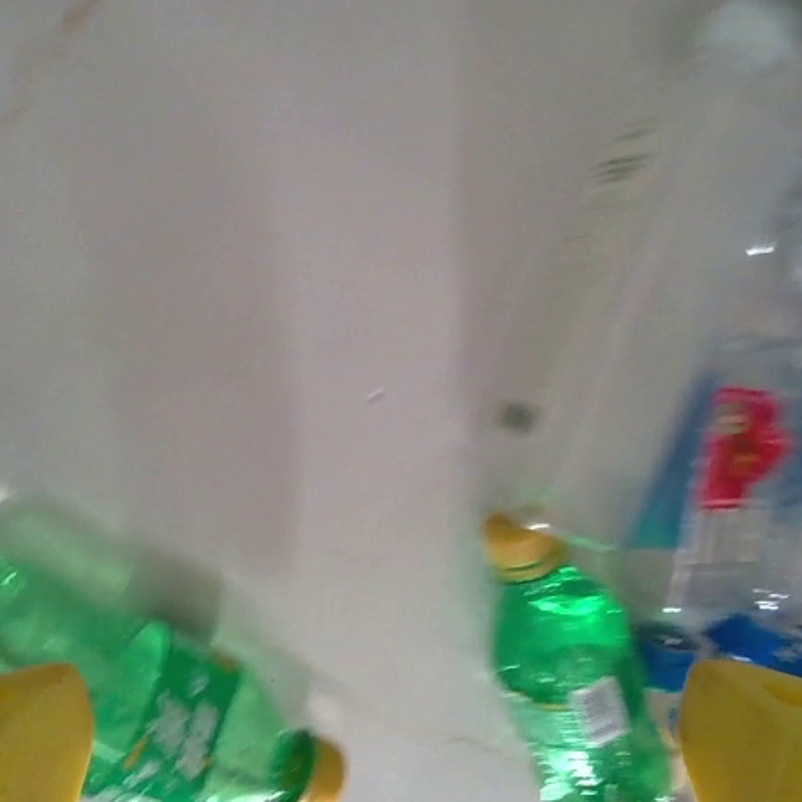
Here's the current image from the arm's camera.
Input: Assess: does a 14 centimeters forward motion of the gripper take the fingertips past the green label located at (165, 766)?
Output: Yes.
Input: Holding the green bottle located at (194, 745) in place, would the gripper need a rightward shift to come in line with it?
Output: No.
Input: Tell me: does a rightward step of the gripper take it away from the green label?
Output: Yes.
